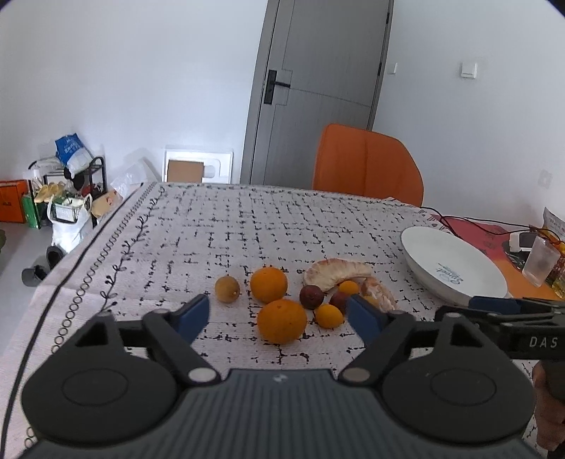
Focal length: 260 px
Input: Is the spot at pixel (325, 153) nearer to the point the photo was taken from than the spot at pixel (76, 263)?
(a) Yes
(b) No
Output: (b)
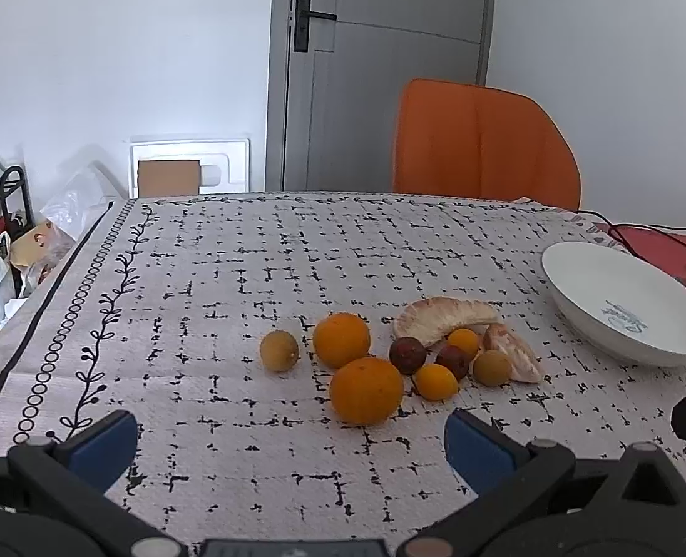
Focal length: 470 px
Input: Is the spot at pixel (371, 118) nearer to the point the photo was taken from than the spot at pixel (151, 482)?
(a) Yes
(b) No
Output: (b)
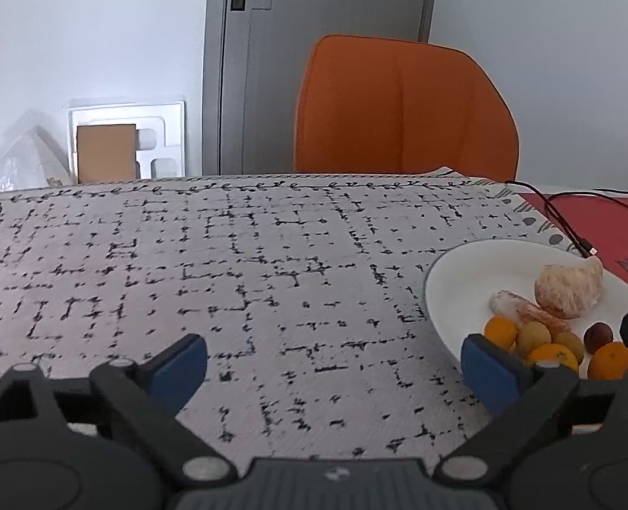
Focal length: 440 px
Input: Is the spot at pixel (157, 208) nearer to the point the photo was taken from than the spot at pixel (181, 106)?
(a) Yes
(b) No
Output: (a)
